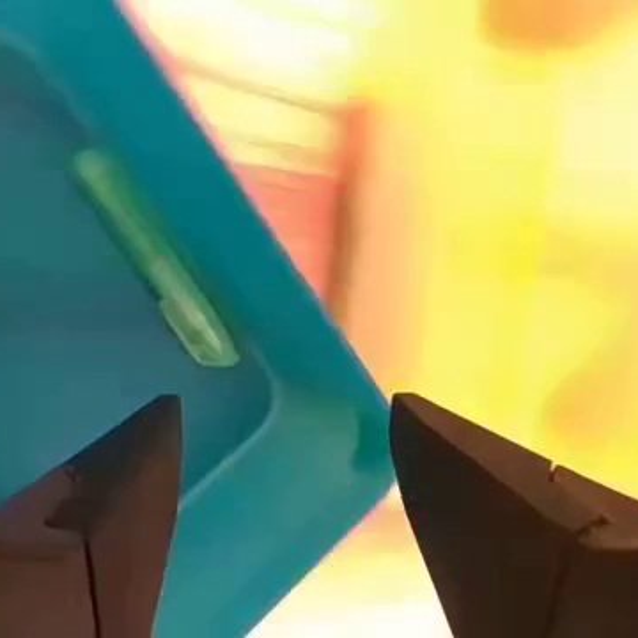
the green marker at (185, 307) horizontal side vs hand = left
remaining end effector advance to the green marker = 9.6 cm
